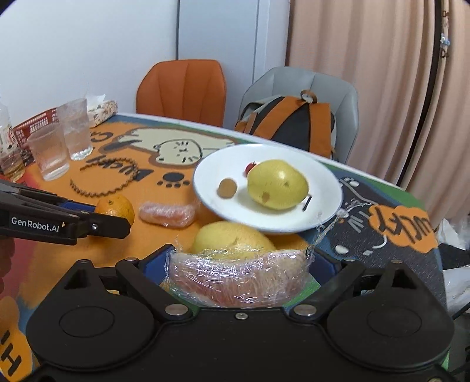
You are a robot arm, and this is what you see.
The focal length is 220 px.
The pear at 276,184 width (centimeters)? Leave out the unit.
7.4
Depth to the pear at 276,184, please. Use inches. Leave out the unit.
10.2
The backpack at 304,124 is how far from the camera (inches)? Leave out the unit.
26.5
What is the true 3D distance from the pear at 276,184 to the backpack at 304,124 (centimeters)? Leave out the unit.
49.4
